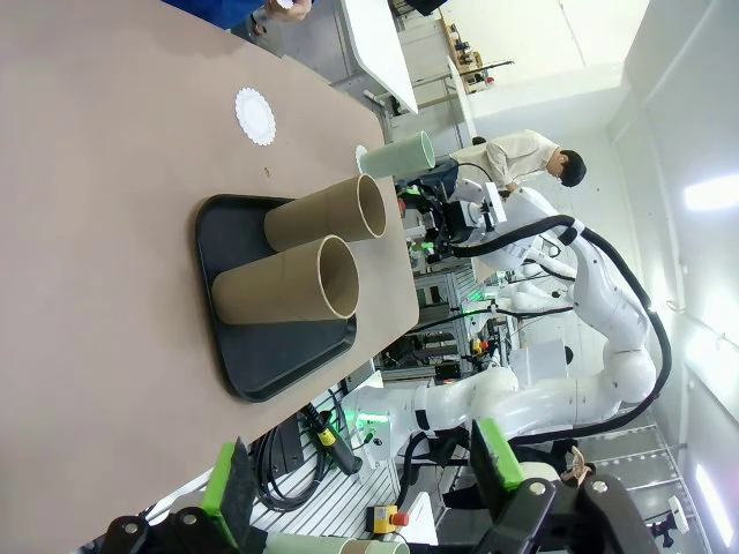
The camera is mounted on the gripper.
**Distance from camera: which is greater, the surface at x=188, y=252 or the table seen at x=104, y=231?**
The surface at x=188, y=252

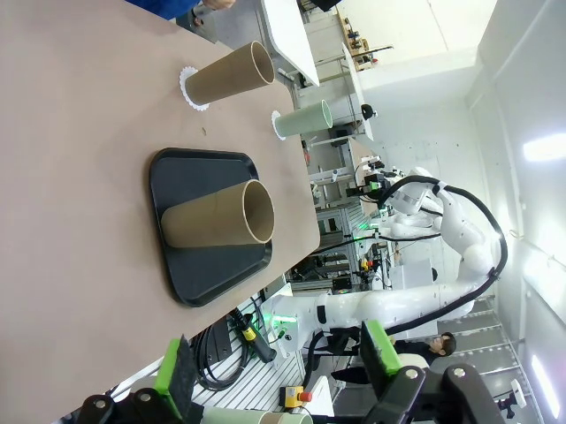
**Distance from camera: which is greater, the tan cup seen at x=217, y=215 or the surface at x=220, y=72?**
The surface at x=220, y=72

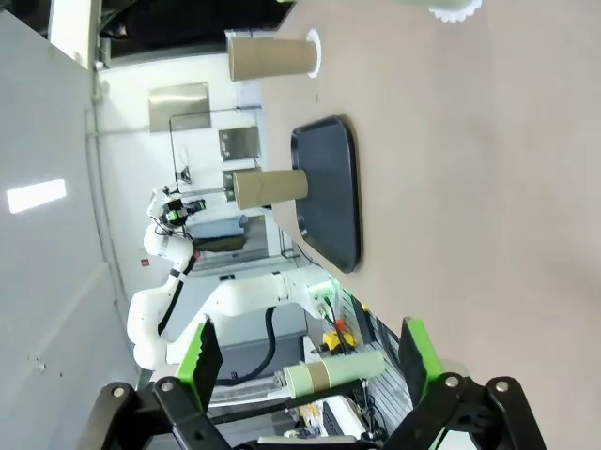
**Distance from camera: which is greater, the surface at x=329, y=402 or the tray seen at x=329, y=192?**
The surface at x=329, y=402

